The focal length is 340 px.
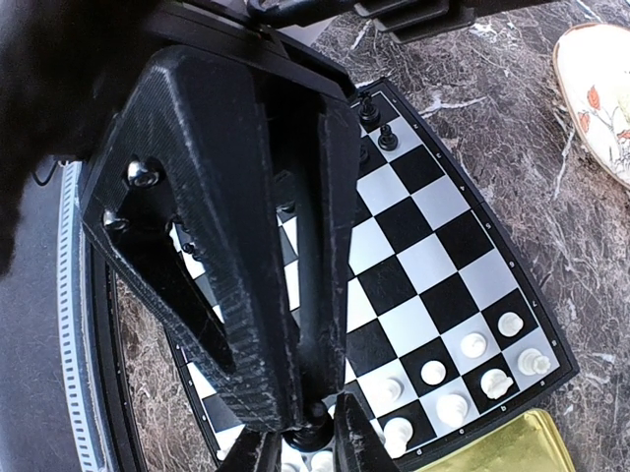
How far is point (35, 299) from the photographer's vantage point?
0.377 meters

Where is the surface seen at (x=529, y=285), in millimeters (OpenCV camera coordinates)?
(151, 33, 192)

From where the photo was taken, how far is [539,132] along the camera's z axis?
0.228 m

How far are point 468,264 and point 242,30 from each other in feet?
0.657

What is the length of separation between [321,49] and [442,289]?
270mm

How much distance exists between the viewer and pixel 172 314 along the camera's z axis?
0.249 ft

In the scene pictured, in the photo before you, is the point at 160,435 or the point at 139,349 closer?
the point at 160,435

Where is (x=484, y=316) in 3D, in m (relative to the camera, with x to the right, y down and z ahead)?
(0.118, 0.052, 0.198)

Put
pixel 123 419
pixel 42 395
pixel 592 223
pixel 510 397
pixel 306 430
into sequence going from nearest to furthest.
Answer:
pixel 306 430, pixel 510 397, pixel 592 223, pixel 123 419, pixel 42 395

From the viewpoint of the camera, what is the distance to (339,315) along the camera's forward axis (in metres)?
0.079

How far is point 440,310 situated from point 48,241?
0.504 meters

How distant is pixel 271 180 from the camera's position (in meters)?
0.063

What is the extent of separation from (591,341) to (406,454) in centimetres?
15.8

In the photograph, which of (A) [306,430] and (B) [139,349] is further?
(B) [139,349]

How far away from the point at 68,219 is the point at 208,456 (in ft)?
1.168

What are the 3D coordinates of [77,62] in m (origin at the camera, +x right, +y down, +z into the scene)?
(-0.044, -0.034, 0.049)

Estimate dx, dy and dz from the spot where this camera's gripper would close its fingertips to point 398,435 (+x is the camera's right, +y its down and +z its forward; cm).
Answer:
(5.9, 7.6, 9.3)

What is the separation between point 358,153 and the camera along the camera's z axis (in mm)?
91

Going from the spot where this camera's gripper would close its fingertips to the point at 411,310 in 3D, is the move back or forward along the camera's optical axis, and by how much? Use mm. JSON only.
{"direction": "forward", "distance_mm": 121}

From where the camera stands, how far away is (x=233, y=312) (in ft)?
0.200

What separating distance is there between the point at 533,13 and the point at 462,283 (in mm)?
315

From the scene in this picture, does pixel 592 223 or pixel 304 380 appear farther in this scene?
pixel 592 223

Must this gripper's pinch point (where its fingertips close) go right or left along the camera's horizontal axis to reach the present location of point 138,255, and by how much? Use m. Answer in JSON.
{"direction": "left", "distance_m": 0.044}

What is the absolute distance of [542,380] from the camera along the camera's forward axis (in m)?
0.172

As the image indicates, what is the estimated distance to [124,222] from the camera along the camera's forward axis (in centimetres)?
7.8

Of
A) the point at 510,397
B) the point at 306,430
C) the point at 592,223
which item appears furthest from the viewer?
the point at 592,223

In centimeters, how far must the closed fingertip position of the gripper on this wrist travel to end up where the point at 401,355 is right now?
13.4
